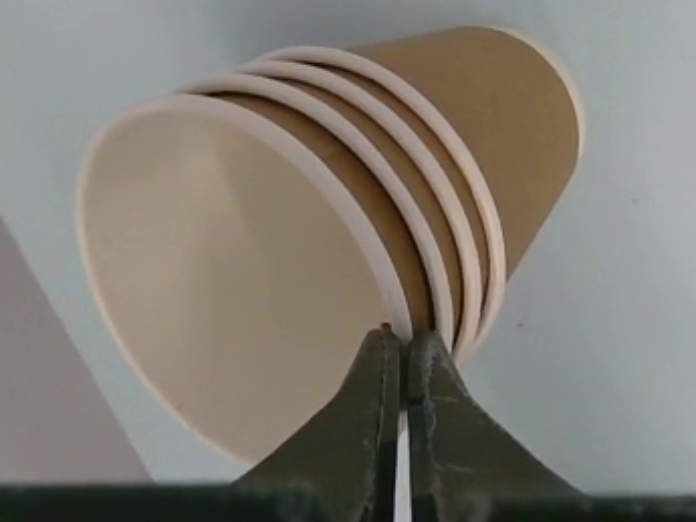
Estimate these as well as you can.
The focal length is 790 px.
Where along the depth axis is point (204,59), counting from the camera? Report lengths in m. The depth is 0.313 m.
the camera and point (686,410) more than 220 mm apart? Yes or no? yes
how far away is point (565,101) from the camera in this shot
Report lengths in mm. Close to 259 mm.
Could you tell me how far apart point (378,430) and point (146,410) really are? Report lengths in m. They're about 0.322 m apart.
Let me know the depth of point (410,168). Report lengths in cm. That's 15.5 cm.
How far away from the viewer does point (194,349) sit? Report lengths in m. Approximately 0.197 m.
